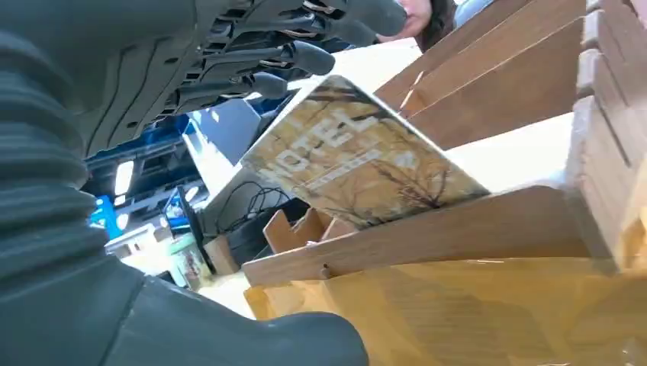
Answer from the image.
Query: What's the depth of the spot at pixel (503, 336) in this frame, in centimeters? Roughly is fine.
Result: 8 cm from the camera.
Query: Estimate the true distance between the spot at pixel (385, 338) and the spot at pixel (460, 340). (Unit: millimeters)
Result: Somewhere around 31 mm.
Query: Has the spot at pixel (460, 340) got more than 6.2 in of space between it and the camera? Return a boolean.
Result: False
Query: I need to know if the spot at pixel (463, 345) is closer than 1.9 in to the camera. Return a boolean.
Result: False
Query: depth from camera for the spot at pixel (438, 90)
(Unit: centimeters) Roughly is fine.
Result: The spot at pixel (438, 90) sits about 21 cm away.
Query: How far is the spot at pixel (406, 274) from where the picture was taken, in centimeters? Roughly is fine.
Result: The spot at pixel (406, 274) sits about 10 cm away.
